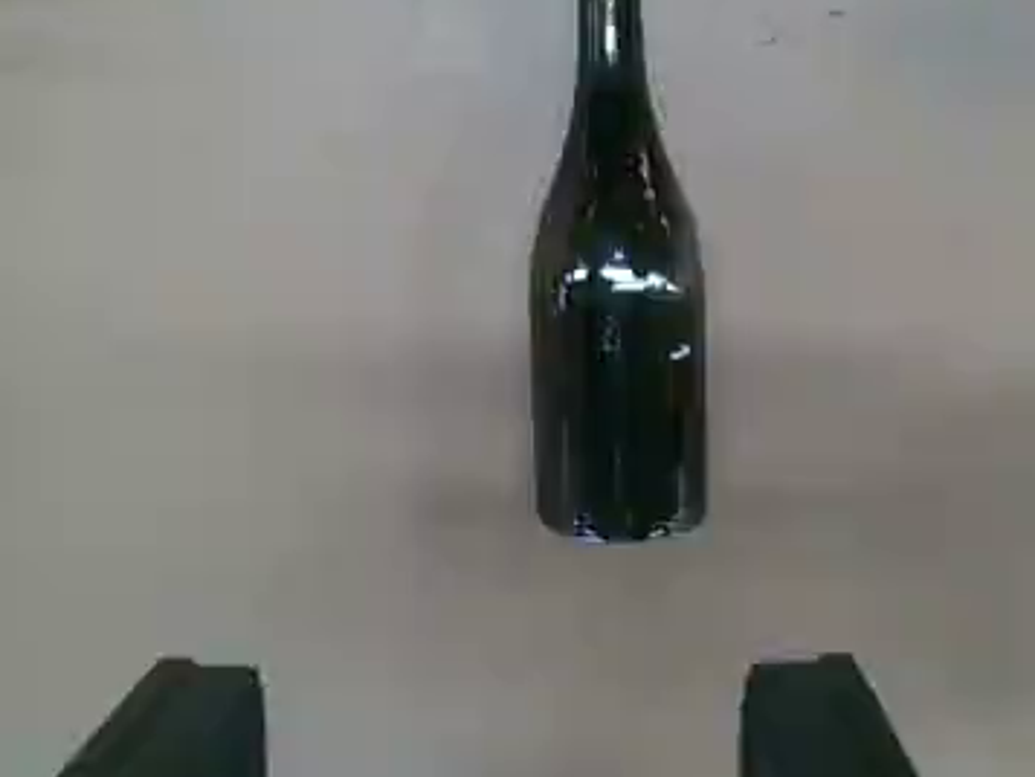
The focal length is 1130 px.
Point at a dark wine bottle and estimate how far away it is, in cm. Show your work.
Pixel: (618, 349)
Endpoints: (537, 223), (694, 223)
Span in pixels = 694 − 537 = 157 px
Actual span ≈ 7.4 cm
Distance from the camera = focal length × actual span / span in pixels = 1130 × 7.4 / 157 = 53.3 cm
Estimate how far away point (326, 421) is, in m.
0.598
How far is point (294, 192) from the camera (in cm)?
57.7
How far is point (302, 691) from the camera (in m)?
0.625
